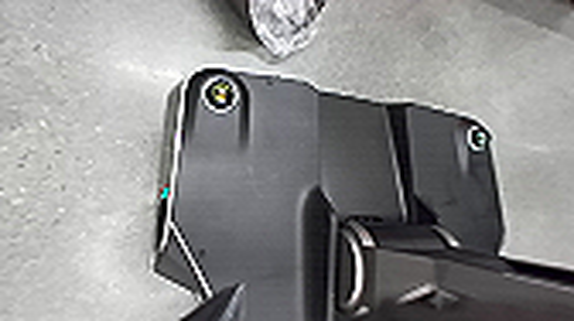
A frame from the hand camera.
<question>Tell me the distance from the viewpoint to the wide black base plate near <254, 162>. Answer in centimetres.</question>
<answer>47.5 cm.</answer>
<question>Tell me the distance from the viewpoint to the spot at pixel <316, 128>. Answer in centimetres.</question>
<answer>52.6 cm.</answer>
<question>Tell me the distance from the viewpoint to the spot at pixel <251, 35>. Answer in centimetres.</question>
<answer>83.0 cm.</answer>
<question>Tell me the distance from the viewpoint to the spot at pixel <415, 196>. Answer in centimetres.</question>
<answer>57.4 cm.</answer>
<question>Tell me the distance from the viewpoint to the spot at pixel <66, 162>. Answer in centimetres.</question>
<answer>66.0 cm.</answer>
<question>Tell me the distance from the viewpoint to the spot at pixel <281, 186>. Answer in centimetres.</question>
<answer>47.8 cm.</answer>
